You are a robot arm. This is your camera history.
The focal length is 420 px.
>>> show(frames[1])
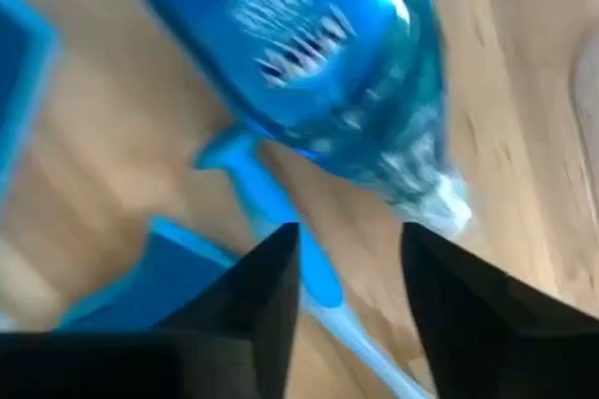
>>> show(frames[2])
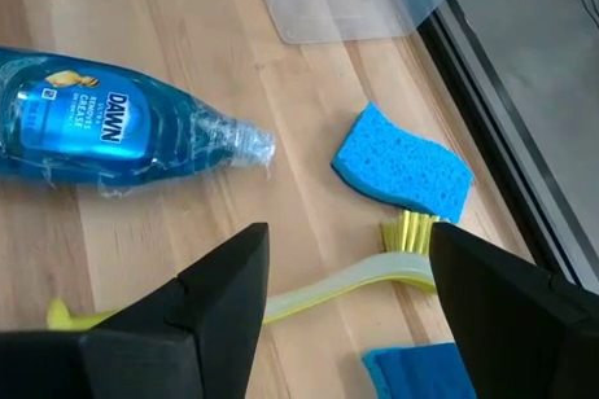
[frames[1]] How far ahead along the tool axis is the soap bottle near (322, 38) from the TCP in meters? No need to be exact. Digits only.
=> 0.02
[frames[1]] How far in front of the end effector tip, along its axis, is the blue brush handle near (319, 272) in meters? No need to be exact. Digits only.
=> 0.06
